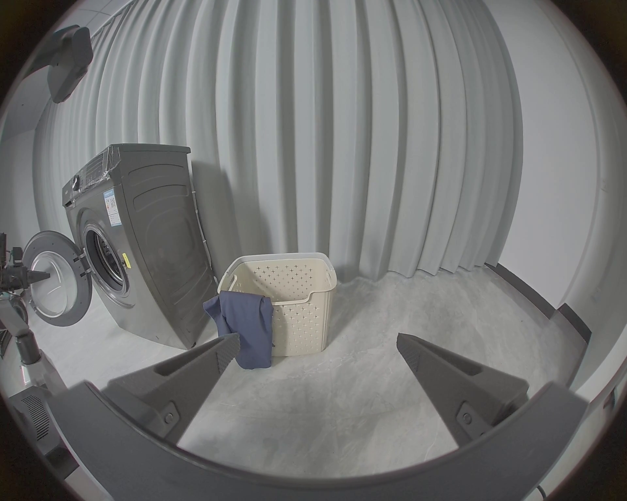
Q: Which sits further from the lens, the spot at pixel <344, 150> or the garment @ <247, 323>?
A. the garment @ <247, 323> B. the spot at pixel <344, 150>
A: B.
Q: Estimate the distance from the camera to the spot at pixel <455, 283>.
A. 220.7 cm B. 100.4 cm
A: B.
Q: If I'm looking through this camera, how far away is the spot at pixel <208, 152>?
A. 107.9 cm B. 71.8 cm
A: B.
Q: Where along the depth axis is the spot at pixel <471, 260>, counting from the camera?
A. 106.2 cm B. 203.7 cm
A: A.
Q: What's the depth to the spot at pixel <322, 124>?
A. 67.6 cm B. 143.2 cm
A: A.
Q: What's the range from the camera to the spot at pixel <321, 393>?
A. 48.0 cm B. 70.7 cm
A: A.
